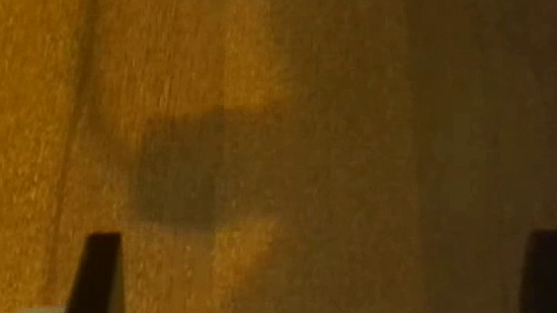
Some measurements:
which farther point [540, 58] or point [208, 215] = point [540, 58]
point [387, 242] camera range = 309 mm
nearest pick (point [398, 224], point [380, 24]) = point [398, 224]
distance from camera to point [270, 35] = 335 mm
range to point [47, 303] = 242 mm
range point [380, 24] to point [387, 242] = 112 mm
